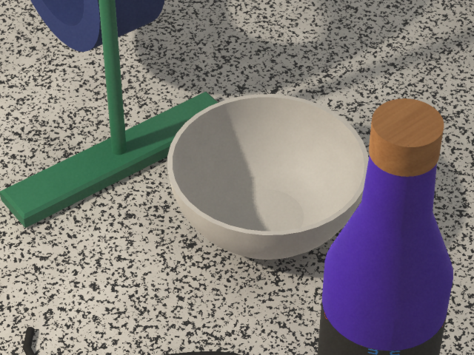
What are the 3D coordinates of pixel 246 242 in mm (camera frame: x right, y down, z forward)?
(6, 37, 754)

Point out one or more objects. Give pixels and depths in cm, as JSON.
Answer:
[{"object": "bowl", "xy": [267, 174], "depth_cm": 84.5}]

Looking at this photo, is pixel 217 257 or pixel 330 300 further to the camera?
pixel 217 257

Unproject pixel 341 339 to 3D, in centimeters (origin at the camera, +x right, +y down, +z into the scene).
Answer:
(4.9, 7.6, 61.8)

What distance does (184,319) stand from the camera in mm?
769

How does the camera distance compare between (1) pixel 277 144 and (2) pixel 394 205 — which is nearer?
(2) pixel 394 205

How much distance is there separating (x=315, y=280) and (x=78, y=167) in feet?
0.561

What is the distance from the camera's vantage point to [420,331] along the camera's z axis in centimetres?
60.5

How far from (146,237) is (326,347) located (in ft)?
0.688

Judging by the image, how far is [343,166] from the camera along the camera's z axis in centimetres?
82.0

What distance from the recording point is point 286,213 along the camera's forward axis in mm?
824

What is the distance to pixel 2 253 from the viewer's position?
2.642 ft

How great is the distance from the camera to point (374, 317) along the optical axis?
59.5 cm

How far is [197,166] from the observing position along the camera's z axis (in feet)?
2.707

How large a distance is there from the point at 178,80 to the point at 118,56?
129 millimetres

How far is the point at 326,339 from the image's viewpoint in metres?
0.634

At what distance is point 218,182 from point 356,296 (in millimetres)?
254

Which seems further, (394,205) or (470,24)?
(470,24)
